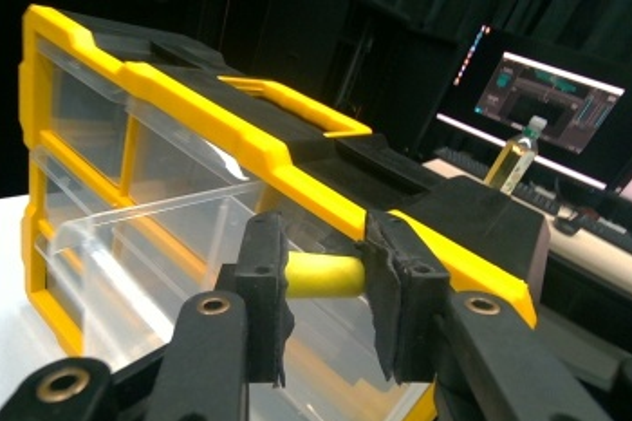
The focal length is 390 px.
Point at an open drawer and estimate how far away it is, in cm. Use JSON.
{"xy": [179, 237], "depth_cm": 18.8}
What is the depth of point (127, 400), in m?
0.063
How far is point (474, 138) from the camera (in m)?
1.452
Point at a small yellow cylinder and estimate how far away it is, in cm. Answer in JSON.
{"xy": [322, 275], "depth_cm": 9.2}
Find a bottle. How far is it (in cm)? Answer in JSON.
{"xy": [515, 154], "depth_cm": 113.5}
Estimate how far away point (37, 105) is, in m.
0.330
